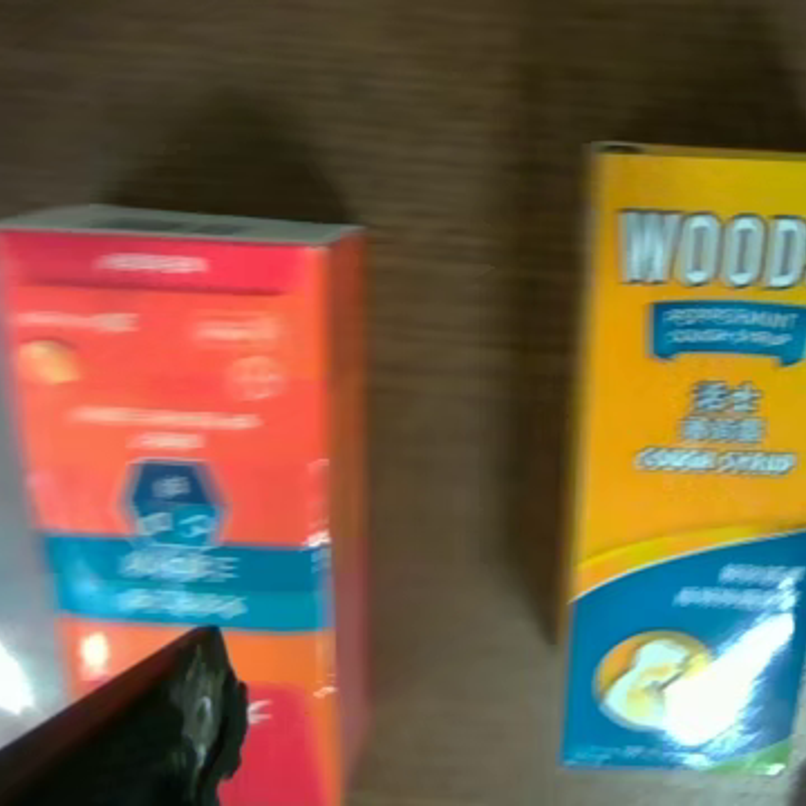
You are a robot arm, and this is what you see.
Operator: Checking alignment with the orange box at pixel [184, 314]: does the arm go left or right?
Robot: left
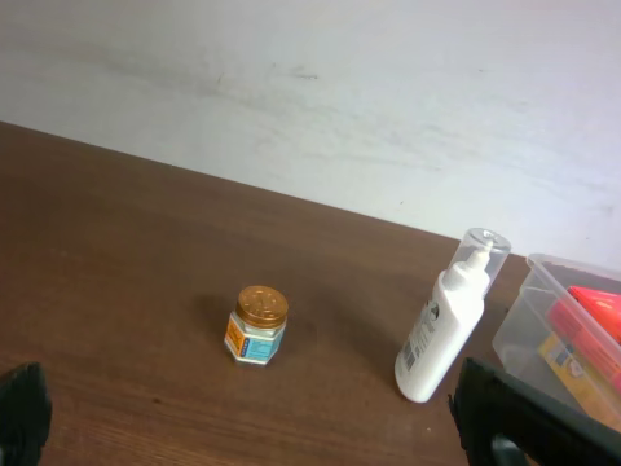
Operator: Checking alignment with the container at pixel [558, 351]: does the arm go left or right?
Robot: right
